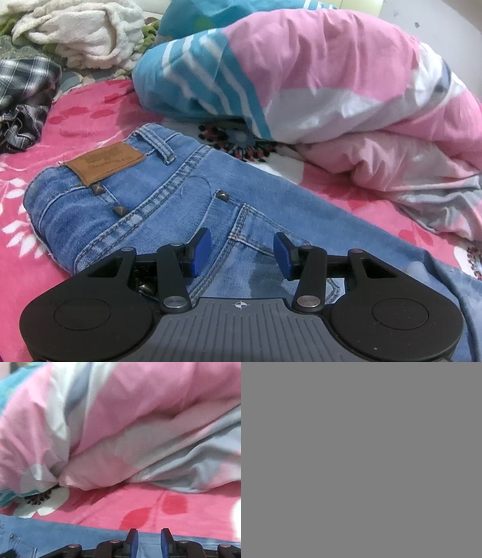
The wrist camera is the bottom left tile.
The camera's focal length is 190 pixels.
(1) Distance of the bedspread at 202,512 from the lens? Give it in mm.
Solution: About 269 millimetres from the camera.
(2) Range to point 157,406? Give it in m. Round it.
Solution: About 0.26 metres from the camera.
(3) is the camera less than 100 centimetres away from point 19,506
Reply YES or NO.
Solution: YES.
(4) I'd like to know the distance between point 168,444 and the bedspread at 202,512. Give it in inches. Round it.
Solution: 5 inches
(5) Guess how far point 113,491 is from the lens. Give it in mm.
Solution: Looks like 368 millimetres.
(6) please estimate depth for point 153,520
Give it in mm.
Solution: The camera is 292 millimetres from point 153,520.
